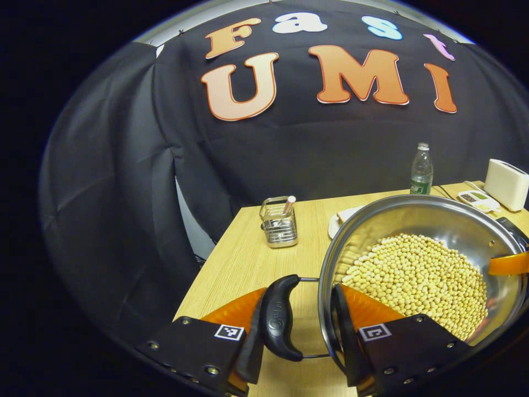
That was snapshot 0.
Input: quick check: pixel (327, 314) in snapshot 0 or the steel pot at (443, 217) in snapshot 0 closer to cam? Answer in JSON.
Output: {"answer": "pixel (327, 314) in snapshot 0"}
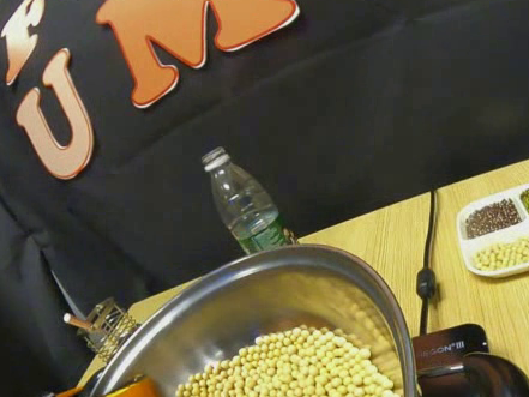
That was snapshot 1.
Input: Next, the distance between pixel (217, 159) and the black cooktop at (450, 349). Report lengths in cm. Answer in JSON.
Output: {"answer_cm": 34.3}
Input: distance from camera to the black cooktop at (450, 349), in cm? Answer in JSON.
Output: {"answer_cm": 19.4}
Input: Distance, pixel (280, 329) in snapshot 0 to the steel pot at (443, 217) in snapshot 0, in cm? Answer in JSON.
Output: {"answer_cm": 24.5}
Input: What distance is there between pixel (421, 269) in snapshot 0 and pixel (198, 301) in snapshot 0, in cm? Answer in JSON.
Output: {"answer_cm": 28.6}
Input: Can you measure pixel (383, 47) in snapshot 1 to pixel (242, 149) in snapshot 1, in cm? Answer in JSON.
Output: {"answer_cm": 31.9}
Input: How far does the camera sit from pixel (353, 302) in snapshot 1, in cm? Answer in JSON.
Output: {"answer_cm": 18.9}
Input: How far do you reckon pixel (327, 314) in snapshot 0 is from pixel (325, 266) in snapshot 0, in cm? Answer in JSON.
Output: {"answer_cm": 4.7}
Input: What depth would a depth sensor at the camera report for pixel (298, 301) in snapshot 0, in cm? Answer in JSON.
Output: {"answer_cm": 16.5}
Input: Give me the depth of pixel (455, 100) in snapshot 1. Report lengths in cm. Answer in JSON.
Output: {"answer_cm": 54.3}
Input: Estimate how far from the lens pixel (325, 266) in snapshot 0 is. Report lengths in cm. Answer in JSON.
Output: {"answer_cm": 12.5}
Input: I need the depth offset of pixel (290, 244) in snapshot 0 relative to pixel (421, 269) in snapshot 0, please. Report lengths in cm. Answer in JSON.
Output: {"answer_cm": 12.7}
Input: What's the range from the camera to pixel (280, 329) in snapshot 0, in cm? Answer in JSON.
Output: {"answer_cm": 7.8}
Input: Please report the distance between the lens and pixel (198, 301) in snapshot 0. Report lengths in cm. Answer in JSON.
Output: {"answer_cm": 18.6}
